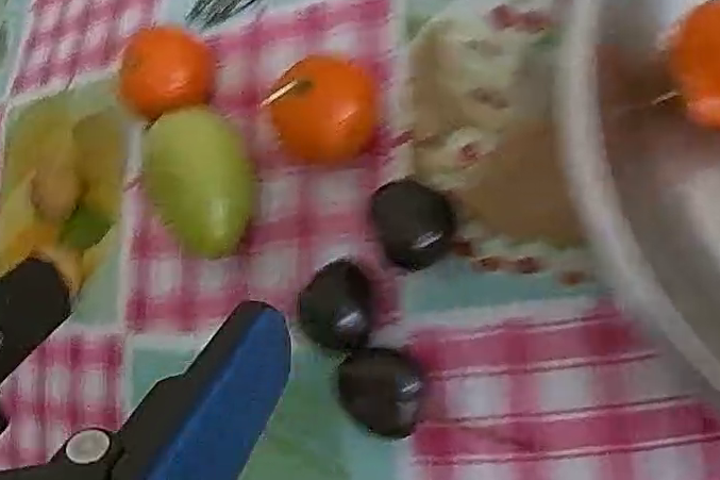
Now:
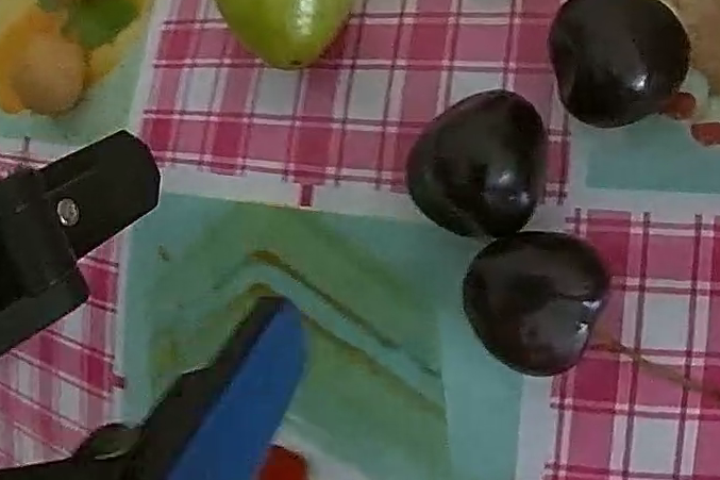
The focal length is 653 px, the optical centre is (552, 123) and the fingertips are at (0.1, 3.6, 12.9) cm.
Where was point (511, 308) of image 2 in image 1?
[364, 398]
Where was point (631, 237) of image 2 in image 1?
[444, 342]
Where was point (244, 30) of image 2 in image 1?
[181, 235]
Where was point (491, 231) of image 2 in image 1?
[350, 348]
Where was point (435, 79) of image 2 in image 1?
[308, 253]
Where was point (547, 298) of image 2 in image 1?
[386, 389]
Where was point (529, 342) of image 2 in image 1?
[378, 419]
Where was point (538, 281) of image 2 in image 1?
[380, 378]
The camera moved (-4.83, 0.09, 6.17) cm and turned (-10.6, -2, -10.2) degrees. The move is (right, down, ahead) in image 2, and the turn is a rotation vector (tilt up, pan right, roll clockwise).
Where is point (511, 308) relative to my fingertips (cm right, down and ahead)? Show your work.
Same point in image 1: (364, 398)
Lens distortion: too large to triangulate
Estimated depth ~ 11.2 cm
Right of the camera = (x - centre x) * depth / focal length = (511 - 552) * 11.2 / 653 = -0.7 cm
Down from the camera = (y - centre y) * depth / focal length = (308 - 123) * 11.2 / 653 = 3.2 cm
Offset = (right, down, depth) - fingertips = (-0.7, 3.2, 11.2) - (0.1, 3.6, 12.9) = (-0.8, -0.4, -1.7) cm
Between the fingers? yes
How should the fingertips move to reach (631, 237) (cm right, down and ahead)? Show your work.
Same point in image 1: (444, 342)
Lens distortion: small
Corrected for the turn = (444, 342) rotated by (10.6, 2, 10.2) degrees = (446, 195)
Disparity in x = 446 - 631 = -185 px
Pixels from centre = 446 - 552 = -106 px
Depth = (focal length * move right - pixels from centre * move ahead) / disparity = (653 * (-4.83) - (-106) * 6.17) / (-185) = (-3153.99 - (-654.02)) / (-185) = -2499.97 / (-185) = 13.5 cm
Right of the camera = (x - centre x) * depth / focal length = (631 - 552) * 13.5 / 653 = 1.6 cm
Down from the camera = (y - centre y) * depth / focal length = (237 - 123) * 13.5 / 653 = 2.4 cm
Offset = (right, down, depth) - fingertips = (1.6, 2.4, 13.5) - (0.1, 3.6, 12.9) = (1.5, -1.2, 0.6) cm
Between the fingers? maybe
